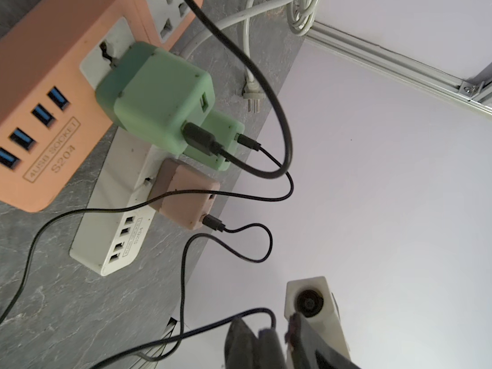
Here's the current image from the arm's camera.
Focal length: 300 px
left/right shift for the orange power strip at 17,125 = left 94 mm
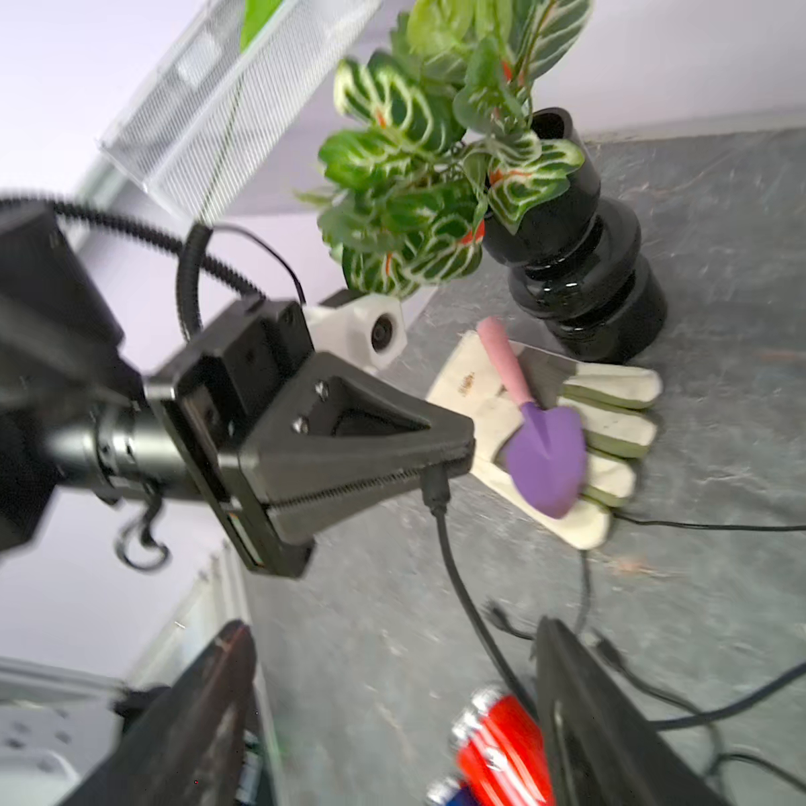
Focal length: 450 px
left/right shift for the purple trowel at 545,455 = right 127 mm
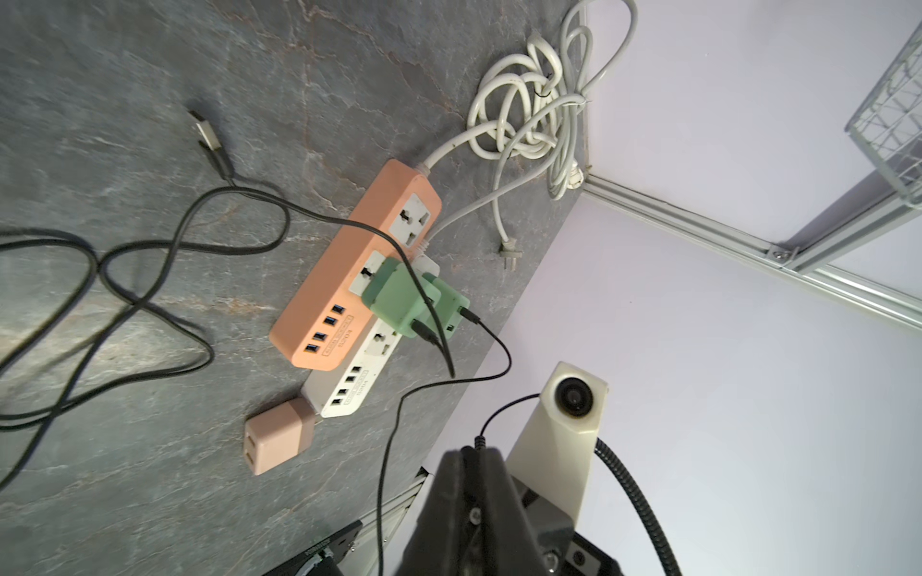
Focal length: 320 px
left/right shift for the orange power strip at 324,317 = left 99 mm
